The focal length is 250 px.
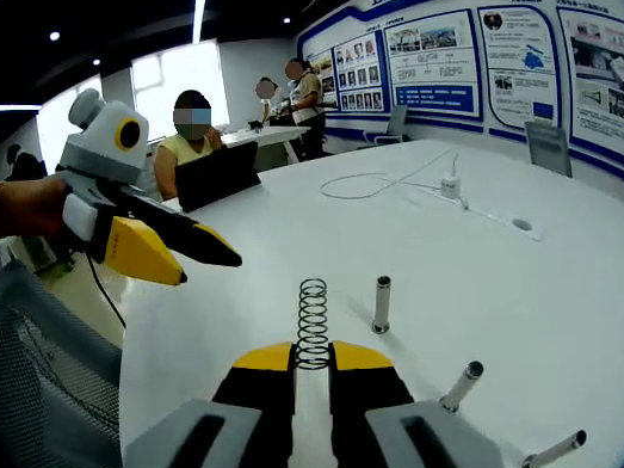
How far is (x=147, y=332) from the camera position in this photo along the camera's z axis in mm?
231

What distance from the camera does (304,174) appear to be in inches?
28.05

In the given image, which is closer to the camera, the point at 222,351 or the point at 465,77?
the point at 222,351

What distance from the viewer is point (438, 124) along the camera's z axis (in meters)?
2.145

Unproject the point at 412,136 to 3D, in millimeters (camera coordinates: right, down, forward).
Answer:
(1150, -1107, 2561)

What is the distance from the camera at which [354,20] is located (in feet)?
7.825

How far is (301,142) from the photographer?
2.391m

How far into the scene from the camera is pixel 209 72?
3.465 meters

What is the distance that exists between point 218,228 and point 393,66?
286.4 cm

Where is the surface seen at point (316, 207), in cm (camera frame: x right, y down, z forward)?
(0.9, -5.3, 49.0)

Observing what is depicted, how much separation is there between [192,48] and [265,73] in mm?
1484

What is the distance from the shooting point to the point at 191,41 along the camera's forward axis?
9.987 ft

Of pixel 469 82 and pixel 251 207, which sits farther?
pixel 469 82

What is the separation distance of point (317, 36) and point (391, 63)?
1798mm

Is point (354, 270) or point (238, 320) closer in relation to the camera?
point (238, 320)

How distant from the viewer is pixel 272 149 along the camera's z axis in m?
2.763

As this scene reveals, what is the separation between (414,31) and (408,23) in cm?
13.1
